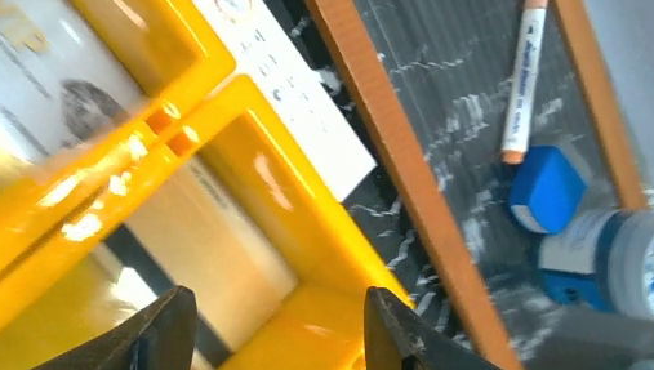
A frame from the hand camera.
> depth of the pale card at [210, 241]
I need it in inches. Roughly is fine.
Approx. 10 inches
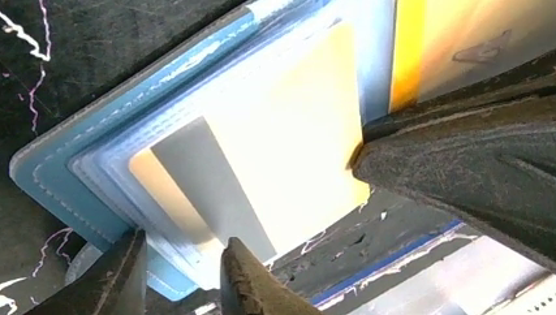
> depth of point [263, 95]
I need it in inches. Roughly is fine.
Approx. 5 inches
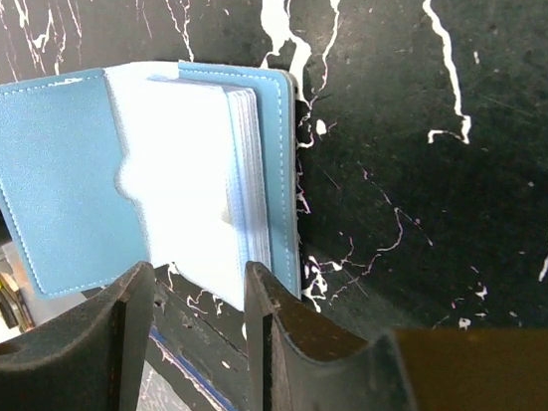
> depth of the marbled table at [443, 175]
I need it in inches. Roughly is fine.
Approx. 5 inches
